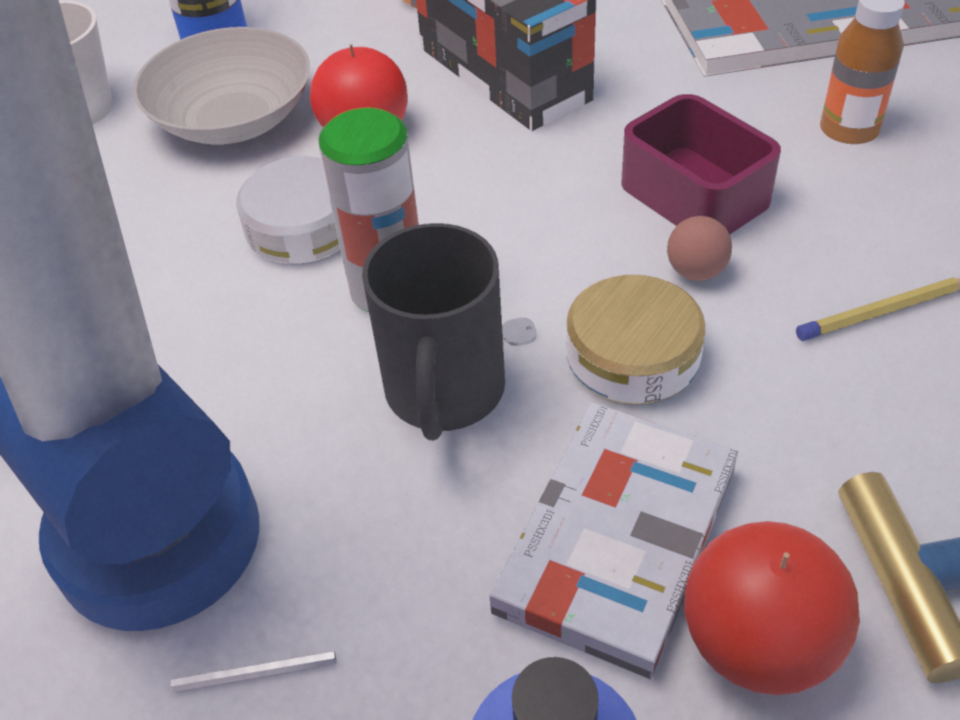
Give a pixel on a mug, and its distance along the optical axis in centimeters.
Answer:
[441, 341], 58.4 centimeters

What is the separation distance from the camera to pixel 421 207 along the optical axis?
0.782 metres

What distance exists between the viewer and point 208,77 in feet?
2.911

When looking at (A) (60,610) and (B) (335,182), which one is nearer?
(A) (60,610)

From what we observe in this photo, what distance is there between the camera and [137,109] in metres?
0.884

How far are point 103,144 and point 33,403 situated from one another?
1.469 feet

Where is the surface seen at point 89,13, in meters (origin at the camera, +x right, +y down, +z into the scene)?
(-0.311, -0.276, 0.843)

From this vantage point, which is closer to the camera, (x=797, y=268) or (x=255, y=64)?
(x=797, y=268)

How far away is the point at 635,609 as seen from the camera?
0.537 metres

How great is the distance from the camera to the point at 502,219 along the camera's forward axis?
2.522 ft

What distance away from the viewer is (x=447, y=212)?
0.777 meters

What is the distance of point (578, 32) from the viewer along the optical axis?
0.799 meters

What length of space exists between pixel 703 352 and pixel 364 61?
336mm

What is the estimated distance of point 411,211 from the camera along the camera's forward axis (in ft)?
2.164

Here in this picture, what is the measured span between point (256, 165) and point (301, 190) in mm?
97

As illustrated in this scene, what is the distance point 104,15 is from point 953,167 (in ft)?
2.458

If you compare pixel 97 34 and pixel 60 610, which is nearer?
pixel 60 610

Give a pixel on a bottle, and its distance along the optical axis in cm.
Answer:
[863,73], 75.8 cm

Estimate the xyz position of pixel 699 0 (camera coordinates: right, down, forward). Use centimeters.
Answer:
(19.0, -31.1, 91.7)
